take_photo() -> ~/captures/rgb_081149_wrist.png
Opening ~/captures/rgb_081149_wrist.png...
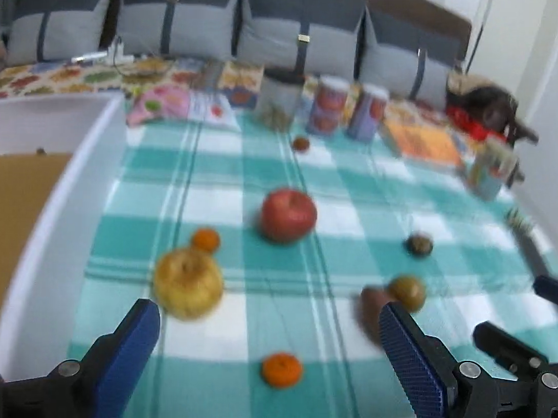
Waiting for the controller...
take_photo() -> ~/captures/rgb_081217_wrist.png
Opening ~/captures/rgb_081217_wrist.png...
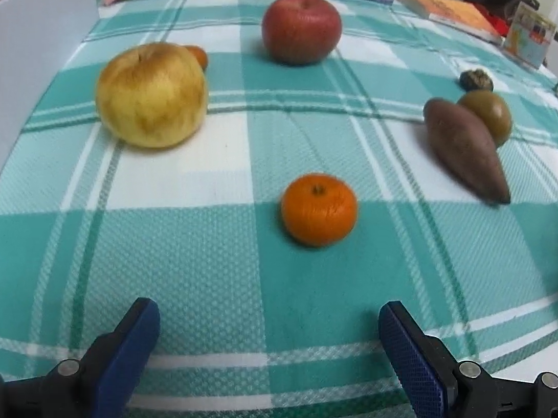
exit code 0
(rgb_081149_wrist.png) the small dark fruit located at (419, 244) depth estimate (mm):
404
